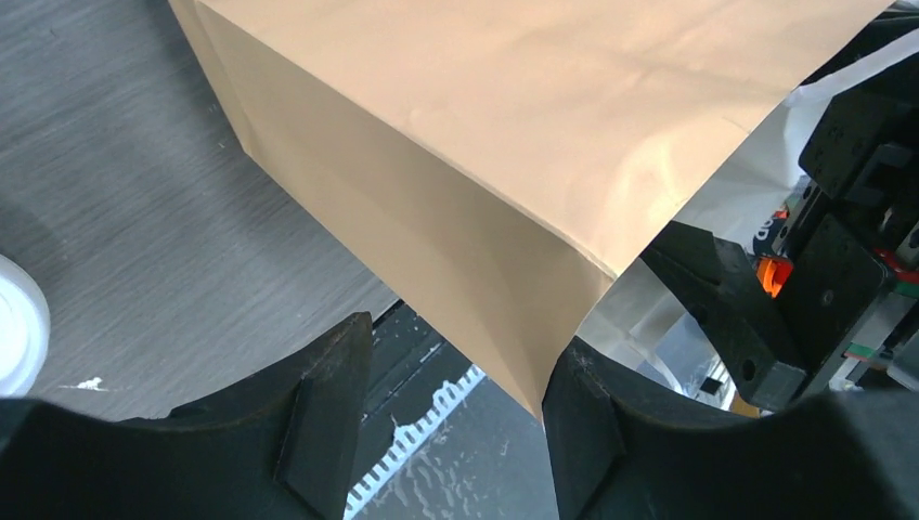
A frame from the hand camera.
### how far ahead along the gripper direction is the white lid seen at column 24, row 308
4.5 cm

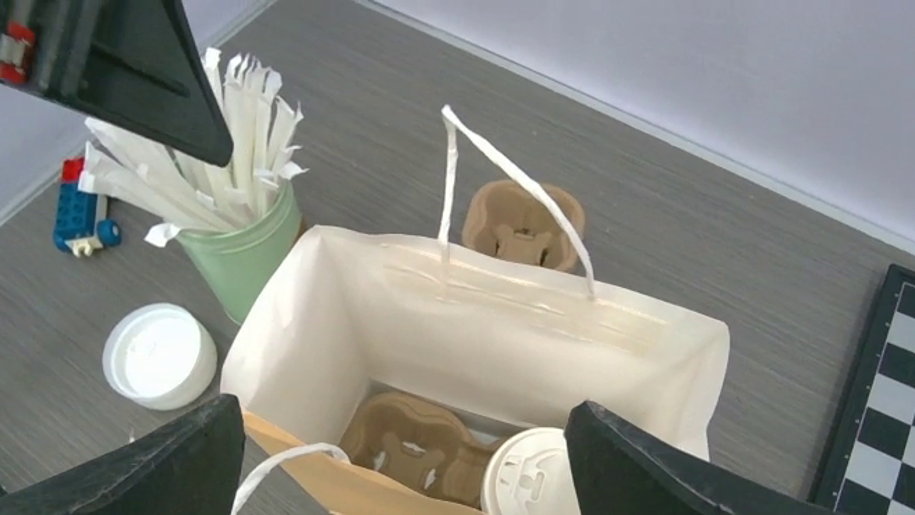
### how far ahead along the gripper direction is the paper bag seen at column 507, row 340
15.5 cm

